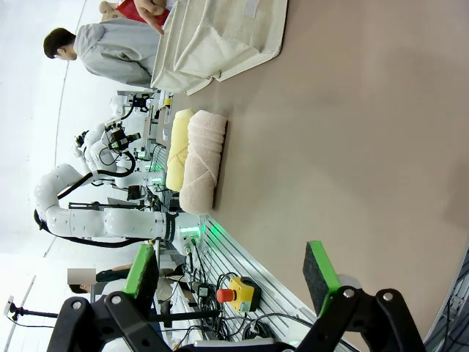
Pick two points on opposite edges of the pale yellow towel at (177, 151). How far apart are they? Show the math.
True span ≈ 21.6 cm
Edges: (172, 190), (184, 110)
Span in the image = √((184 - 172)² + (190 - 110)²) = 81 px
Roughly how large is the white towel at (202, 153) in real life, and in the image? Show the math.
True span ≈ 21.5 cm
Edges: (195, 214), (208, 112)
Span in the image = √((208 - 195)² + (214 - 112)²) = 103 px
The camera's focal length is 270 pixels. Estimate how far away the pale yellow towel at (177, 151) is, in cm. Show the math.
Depth = focal length · true span / span in the image = 270 · 21.6 / 81 = 72.0 cm
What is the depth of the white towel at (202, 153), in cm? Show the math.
Depth = focal length · true span / span in the image = 270 · 21.5 / 103 = 56.4 cm
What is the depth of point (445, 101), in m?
0.16
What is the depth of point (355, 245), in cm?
23.7
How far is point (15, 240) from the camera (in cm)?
400.6
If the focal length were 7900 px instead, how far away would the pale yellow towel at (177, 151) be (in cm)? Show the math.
Depth = focal length · true span / span in the image = 7900 · 21.6 / 81 = 2106.7 cm
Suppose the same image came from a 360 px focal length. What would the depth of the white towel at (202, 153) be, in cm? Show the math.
Depth = focal length · true span / span in the image = 360 · 21.5 / 103 = 75.1 cm
